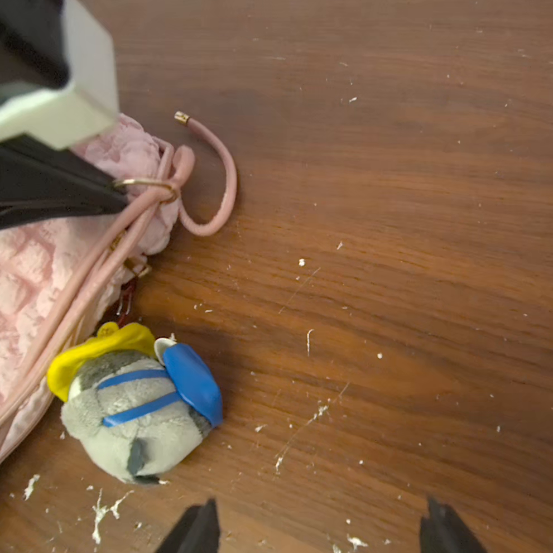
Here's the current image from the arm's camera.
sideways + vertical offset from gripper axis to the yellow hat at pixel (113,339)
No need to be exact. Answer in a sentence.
It's 4 in left and 1 in down in the gripper's frame.
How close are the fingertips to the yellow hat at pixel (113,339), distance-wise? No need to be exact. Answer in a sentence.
Distance from the claw tips to the yellow hat at pixel (113,339) is estimated at 6 in.
